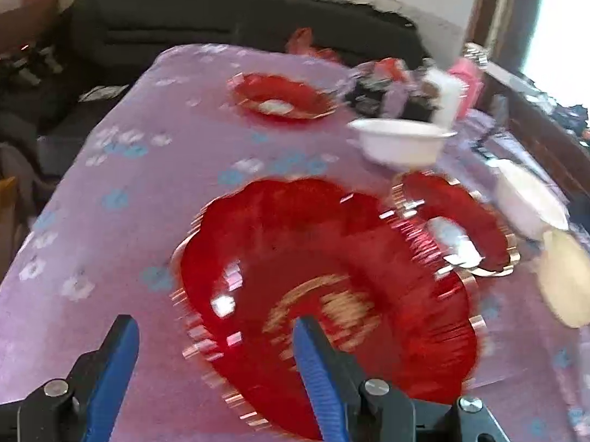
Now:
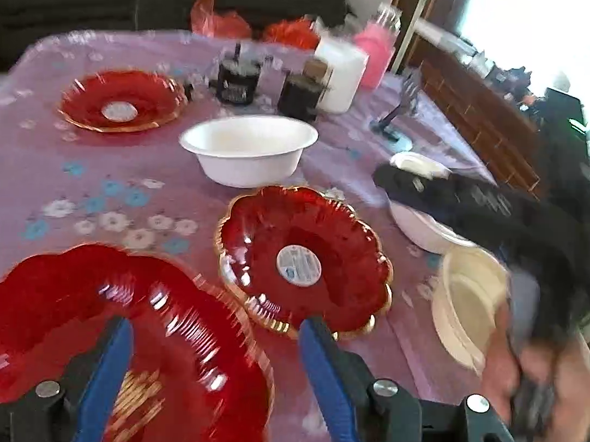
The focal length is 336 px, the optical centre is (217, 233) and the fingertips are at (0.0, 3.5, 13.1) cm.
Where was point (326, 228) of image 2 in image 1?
[459, 207]
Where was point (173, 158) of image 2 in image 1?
[335, 144]
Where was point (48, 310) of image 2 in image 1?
[276, 229]
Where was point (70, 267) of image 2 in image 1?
[297, 194]
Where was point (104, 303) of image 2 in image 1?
[322, 232]
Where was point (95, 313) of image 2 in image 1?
[314, 239]
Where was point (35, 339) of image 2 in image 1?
[265, 252]
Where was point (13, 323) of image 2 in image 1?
[248, 231]
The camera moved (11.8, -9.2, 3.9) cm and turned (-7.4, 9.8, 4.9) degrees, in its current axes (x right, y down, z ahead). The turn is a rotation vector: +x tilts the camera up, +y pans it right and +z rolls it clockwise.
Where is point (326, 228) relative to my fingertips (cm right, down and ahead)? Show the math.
Same point in image 1: (459, 207)
Lens distortion: too large to triangulate
Depth by eye ≈ 32.0 cm
Right of the camera ≈ 10.8 cm
Down from the camera ≈ -0.5 cm
Offset = (right, down, depth) − fingertips = (10.8, -0.5, 32.0) − (0.0, 3.5, 13.1) = (10.8, -4.0, 18.9) cm
If I closed now, would that point be between the fingertips? no
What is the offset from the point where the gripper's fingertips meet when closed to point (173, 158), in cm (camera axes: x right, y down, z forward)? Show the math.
Same point in image 1: (335, 144)
Lens distortion: too large to triangulate
Depth by eye ≈ 36.0 cm
Right of the camera ≈ -4.8 cm
Down from the camera ≈ -8.3 cm
Offset = (right, down, depth) − fingertips = (-4.8, -8.3, 36.0) − (0.0, 3.5, 13.1) = (-4.8, -11.8, 22.9) cm
If I closed now, would that point be between the fingertips? no
